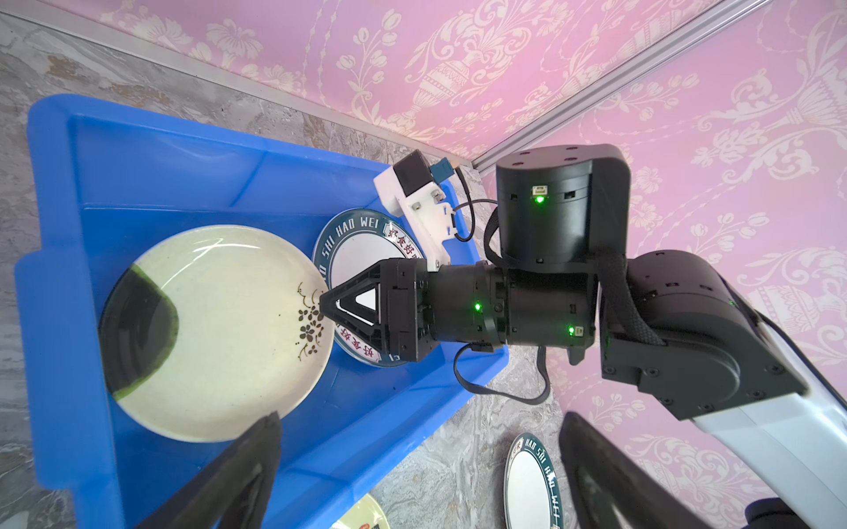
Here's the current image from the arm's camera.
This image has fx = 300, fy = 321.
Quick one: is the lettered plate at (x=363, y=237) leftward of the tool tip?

Yes

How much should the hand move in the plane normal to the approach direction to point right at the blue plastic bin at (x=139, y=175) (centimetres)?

Left 18.4 cm; up 4.7 cm

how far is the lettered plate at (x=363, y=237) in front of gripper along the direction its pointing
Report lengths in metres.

0.281 m

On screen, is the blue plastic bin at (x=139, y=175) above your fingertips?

Yes

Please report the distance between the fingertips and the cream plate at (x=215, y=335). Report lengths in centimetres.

20.5 cm

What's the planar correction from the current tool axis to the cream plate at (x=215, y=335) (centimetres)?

Left 15.5 cm; down 6.2 cm

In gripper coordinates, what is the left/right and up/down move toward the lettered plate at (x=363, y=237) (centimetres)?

Left 6.7 cm; down 5.5 cm

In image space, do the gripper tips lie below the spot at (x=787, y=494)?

No

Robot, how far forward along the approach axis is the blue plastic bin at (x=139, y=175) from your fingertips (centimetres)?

14.0 cm

